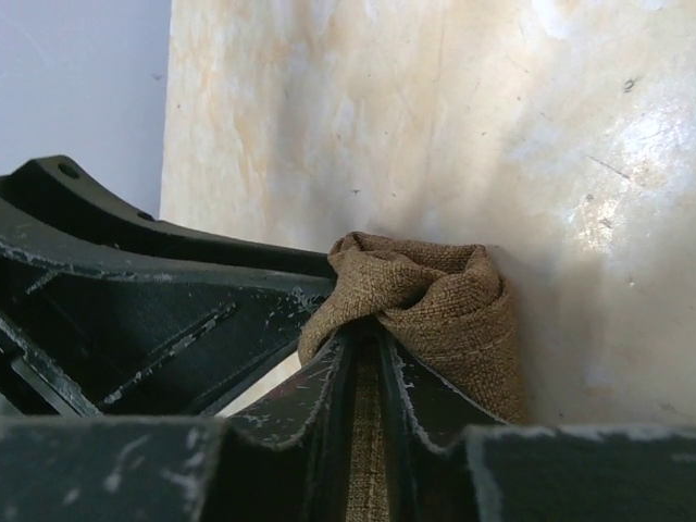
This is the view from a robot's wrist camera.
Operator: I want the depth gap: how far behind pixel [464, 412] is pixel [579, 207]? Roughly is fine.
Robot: 0.02 m.
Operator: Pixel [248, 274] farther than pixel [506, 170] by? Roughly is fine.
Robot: 0.03 m.
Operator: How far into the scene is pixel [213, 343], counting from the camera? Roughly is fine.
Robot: 0.15 m.
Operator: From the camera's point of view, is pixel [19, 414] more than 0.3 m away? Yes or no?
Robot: No.
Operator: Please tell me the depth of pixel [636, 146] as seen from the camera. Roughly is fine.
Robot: 0.09 m.
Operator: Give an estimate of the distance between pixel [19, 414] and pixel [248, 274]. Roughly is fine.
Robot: 0.08 m.
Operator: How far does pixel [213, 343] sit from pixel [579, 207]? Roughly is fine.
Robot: 0.11 m.
